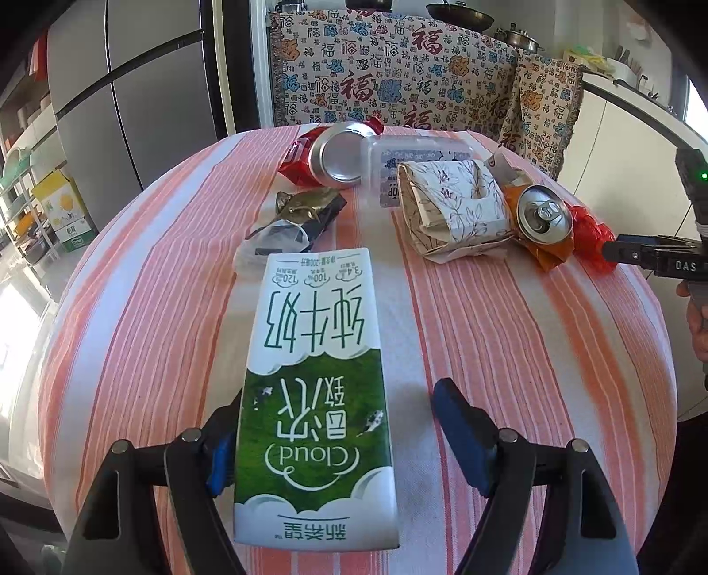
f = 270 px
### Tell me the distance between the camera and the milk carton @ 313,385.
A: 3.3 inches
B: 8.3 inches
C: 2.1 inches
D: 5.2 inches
A

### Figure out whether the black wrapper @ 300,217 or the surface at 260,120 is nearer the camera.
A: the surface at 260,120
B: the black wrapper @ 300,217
B

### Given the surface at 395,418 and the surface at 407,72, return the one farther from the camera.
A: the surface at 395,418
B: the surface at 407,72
B

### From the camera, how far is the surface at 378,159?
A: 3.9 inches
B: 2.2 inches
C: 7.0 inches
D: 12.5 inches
C

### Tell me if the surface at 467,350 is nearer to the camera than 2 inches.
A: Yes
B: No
B

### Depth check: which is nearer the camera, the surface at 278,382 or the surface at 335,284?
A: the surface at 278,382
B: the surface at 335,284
A

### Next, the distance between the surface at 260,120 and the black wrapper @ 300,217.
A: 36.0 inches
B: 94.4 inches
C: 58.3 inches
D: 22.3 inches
A

